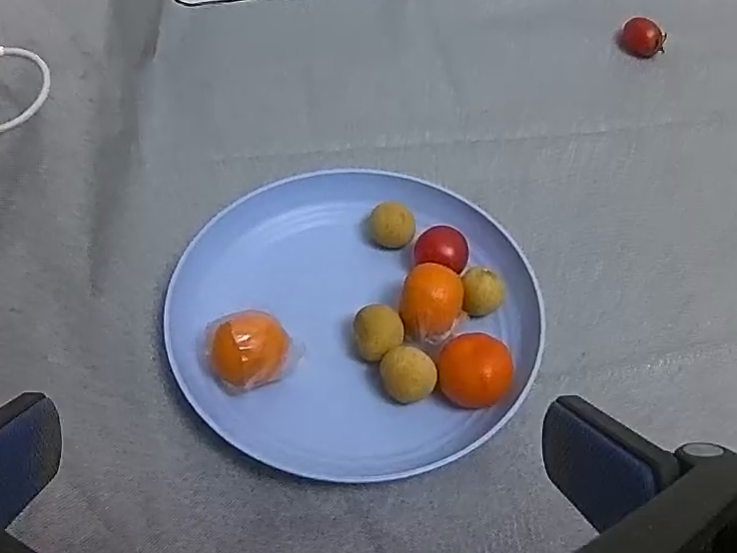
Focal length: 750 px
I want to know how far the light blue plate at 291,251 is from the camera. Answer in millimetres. About 419 mm from the camera.
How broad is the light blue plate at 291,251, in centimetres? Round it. Around 19 cm, I'd say.
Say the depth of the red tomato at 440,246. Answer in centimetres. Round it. The depth is 40 cm.
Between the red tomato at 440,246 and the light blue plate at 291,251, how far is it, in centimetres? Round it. My estimate is 8 cm.
